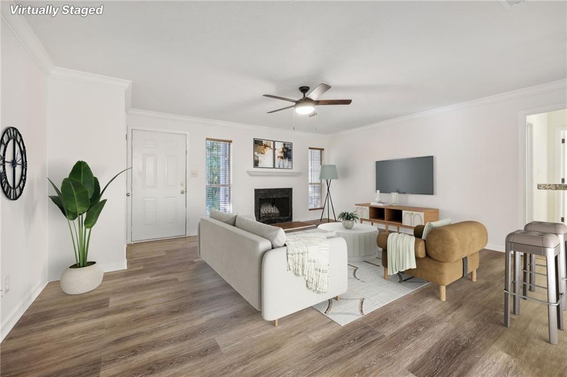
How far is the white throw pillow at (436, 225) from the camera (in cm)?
255.7
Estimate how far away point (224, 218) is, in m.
3.046
